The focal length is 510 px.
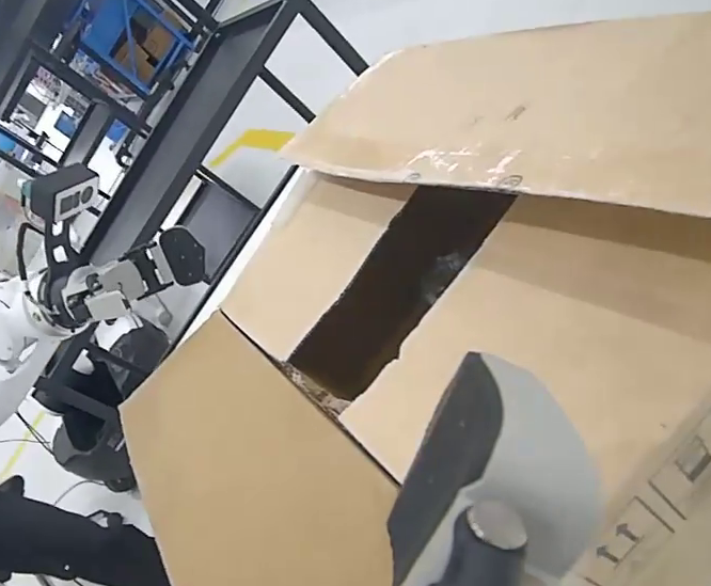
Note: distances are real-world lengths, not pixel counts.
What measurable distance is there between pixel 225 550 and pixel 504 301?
0.185 metres

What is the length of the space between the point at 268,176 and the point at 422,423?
6.653ft

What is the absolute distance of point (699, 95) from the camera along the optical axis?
0.739ft

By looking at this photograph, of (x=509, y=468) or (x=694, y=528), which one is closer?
(x=509, y=468)

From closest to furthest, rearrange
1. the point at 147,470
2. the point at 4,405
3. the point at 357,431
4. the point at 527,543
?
the point at 527,543 < the point at 357,431 < the point at 147,470 < the point at 4,405

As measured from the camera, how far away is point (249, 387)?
32.1 centimetres

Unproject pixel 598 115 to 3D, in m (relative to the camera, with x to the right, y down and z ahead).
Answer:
(0.100, -0.072, 0.249)

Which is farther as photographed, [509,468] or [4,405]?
[4,405]

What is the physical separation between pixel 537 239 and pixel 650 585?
0.516 feet

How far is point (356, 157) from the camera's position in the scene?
34.5 cm

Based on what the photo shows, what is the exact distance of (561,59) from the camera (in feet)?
0.946

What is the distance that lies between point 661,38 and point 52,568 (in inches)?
46.54

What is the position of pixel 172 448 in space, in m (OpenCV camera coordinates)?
(-0.122, 0.110, 0.328)

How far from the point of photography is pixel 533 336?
0.757ft

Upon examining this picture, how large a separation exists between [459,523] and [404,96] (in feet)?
1.055

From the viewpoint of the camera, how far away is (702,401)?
0.188 metres

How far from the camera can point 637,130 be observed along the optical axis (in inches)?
9.12

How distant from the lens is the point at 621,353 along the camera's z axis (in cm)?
20.6

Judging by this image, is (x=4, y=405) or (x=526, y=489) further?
(x=4, y=405)

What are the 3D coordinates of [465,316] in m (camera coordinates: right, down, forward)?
(0.049, 0.014, 0.259)

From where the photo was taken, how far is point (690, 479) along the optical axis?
0.701ft

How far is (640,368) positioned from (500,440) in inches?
5.33

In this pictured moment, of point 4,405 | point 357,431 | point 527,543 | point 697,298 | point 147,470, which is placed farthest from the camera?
point 4,405
